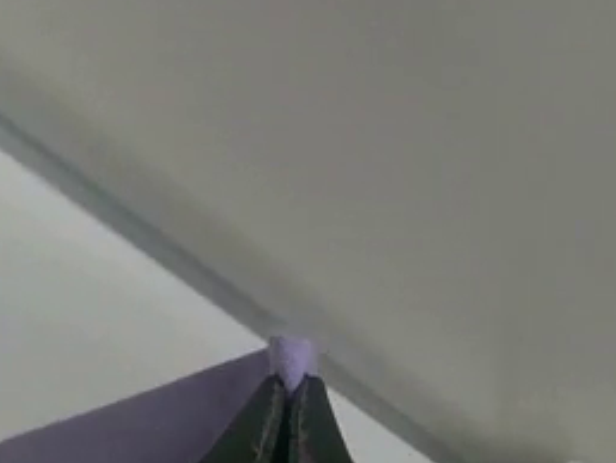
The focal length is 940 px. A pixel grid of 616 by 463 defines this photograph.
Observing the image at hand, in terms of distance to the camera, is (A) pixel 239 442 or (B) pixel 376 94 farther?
(B) pixel 376 94

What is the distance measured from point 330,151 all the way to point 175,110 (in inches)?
3.87

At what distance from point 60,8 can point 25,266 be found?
0.166 metres

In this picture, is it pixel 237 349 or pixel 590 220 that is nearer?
pixel 590 220

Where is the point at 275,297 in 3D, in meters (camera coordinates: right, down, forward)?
(-0.026, 0.053, 0.751)

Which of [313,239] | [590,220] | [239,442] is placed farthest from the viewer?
[313,239]

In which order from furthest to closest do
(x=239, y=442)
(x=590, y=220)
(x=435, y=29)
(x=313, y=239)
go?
(x=313, y=239), (x=590, y=220), (x=435, y=29), (x=239, y=442)

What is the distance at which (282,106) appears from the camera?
1.829 feet

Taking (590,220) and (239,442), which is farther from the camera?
(590,220)

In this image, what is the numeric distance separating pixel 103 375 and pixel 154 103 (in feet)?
0.603

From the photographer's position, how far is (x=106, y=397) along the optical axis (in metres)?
0.618

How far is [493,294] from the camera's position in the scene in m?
0.684

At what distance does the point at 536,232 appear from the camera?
610mm

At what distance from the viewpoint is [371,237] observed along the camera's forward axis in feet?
2.145

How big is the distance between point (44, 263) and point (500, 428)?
1.544ft

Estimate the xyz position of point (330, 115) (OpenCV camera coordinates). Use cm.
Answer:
(1.3, -6.7, 55.7)

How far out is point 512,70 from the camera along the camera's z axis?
19.53 inches

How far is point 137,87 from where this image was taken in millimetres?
570

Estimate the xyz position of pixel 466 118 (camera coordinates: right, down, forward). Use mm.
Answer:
(90, -64, 535)

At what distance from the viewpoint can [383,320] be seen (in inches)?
29.42

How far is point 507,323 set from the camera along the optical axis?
0.713 metres

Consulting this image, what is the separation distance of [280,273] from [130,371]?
0.142 metres

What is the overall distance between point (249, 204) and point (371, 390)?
0.276 m
